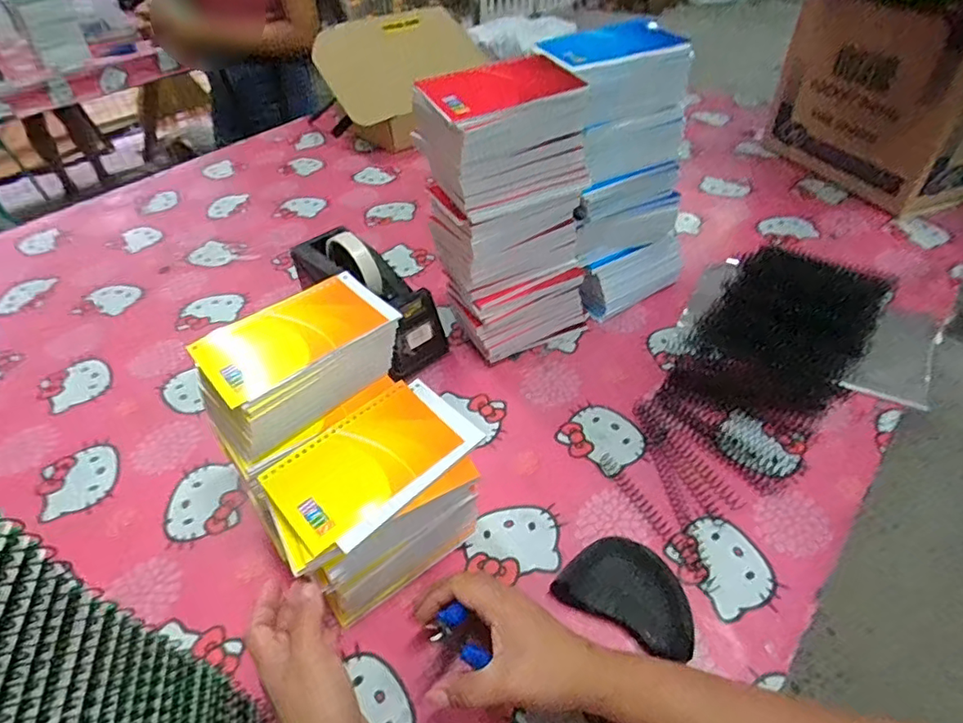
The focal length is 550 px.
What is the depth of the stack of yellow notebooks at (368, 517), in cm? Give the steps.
Edge pixels: (287, 560), (480, 429)
Real span ≈ 18.3 cm
Span in pixels = √((480 - 287)² + (560 - 429)²) = 233 px
Depth = focal length × real span / span in pixels = 550 × 18.3 / 233 = 43.2 cm
